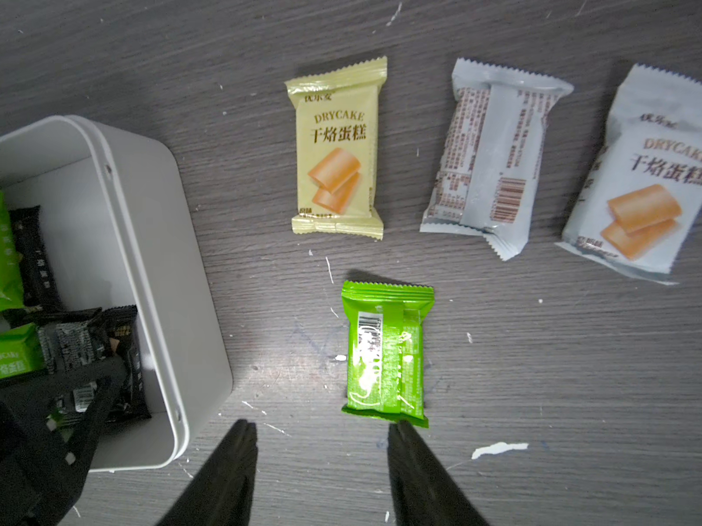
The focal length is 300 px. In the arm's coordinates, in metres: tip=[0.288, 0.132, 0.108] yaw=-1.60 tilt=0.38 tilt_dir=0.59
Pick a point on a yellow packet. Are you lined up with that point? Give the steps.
Yellow packet: at (335, 99)
Spot straight below the gripper: (365, 332)
Error right in the image ≈ -0.020 m
Error up in the image ≈ 0.122 m
Image right, in the arm's axes = (cos(yaw), sin(yaw)) = (cos(-1.60), sin(-1.60)) = (-0.029, -1.000)
Image up, in the arm's axes = (-sin(yaw), cos(yaw)) = (1.000, -0.029)
Move = error right × image right + error up × image up = -0.020 × (-0.029, -1.000) + 0.122 × (1.000, -0.029) = (0.123, 0.016) m
New position = tip + move = (0.288, 0.132) + (0.123, 0.016) = (0.411, 0.148) m
Length of the move = √(0.123² + 0.016²) = 0.124 m
Lined up (within 0.02 m)? 0.124 ≥ 0.02, so no
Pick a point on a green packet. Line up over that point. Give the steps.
Green packet: at (388, 311)
Spot straight below the gripper: (365, 332)
Error right in the image ≈ 0.013 m
Error up in the image ≈ 0.012 m
Image right, in the arm's axes = (cos(yaw), sin(yaw)) = (cos(-1.60), sin(-1.60)) = (-0.029, -1.000)
Image up, in the arm's axes = (-sin(yaw), cos(yaw)) = (1.000, -0.029)
Move = error right × image right + error up × image up = 0.013 × (-0.029, -1.000) + 0.012 × (1.000, -0.029) = (0.012, -0.013) m
New position = tip + move = (0.288, 0.132) + (0.012, -0.013) = (0.300, 0.119) m
Length of the move = √(0.012² + (-0.013)²) = 0.018 m
Already lined up (within 0.02 m)? 0.018 < 0.02, so yes
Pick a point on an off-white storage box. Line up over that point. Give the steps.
Off-white storage box: at (136, 211)
Spot straight below the gripper: (365, 332)
Error right in the image ≈ -0.117 m
Error up in the image ≈ 0.066 m
Image right, in the arm's axes = (cos(yaw), sin(yaw)) = (cos(-1.60), sin(-1.60)) = (-0.029, -1.000)
Image up, in the arm's axes = (-sin(yaw), cos(yaw)) = (1.000, -0.029)
Move = error right × image right + error up × image up = -0.117 × (-0.029, -1.000) + 0.066 × (1.000, -0.029) = (0.069, 0.115) m
New position = tip + move = (0.288, 0.132) + (0.069, 0.115) = (0.357, 0.247) m
Length of the move = √(0.069² + 0.115²) = 0.134 m
Already lined up (within 0.02 m)? 0.134 ≥ 0.02, so no
